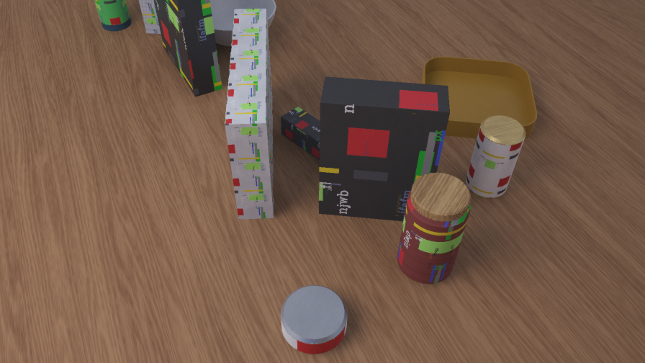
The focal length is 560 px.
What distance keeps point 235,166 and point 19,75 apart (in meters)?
0.617

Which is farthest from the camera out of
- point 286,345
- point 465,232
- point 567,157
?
point 567,157

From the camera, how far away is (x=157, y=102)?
41.67 inches

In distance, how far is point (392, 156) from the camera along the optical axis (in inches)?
30.19

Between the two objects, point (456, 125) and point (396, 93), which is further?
point (456, 125)

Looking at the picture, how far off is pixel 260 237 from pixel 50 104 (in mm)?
522

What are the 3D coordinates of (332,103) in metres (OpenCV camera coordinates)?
(0.013, -0.099, 0.713)

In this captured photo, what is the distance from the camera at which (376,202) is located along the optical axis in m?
0.835

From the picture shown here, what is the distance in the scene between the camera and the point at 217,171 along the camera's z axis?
932 mm

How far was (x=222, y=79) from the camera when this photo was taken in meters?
1.113

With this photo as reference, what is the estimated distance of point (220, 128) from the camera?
1.008m

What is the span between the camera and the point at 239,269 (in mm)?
795

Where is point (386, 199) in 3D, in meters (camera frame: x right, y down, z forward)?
(0.095, 0.027, 0.829)

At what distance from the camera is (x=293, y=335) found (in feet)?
2.256

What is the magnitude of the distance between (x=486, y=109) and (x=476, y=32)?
27.9 centimetres

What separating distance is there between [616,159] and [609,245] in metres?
0.204

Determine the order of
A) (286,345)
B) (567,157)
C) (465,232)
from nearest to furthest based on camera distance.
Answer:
(286,345), (465,232), (567,157)

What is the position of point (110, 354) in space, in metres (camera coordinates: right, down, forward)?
(-0.266, 0.217, 0.702)

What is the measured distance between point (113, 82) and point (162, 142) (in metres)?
0.220

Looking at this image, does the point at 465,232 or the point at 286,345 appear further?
the point at 465,232

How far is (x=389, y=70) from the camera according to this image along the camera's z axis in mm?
1141

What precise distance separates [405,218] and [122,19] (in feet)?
2.750

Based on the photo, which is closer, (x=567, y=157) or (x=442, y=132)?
(x=442, y=132)
